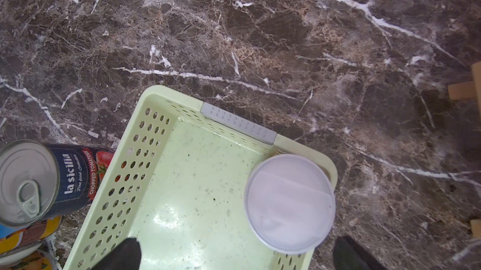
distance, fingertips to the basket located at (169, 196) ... 0.204m
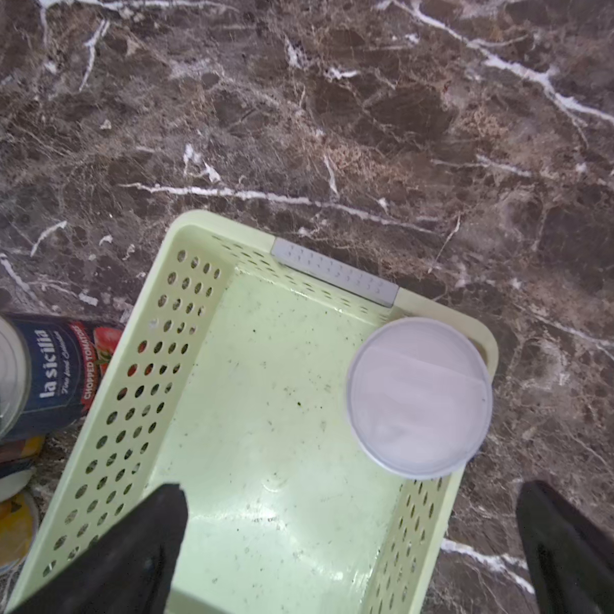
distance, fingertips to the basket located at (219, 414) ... 0.212m
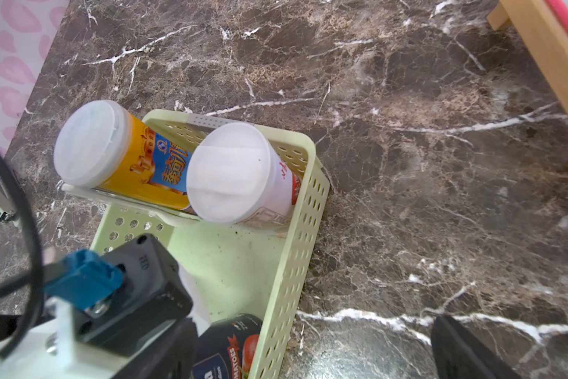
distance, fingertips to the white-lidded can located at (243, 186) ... 0.092m
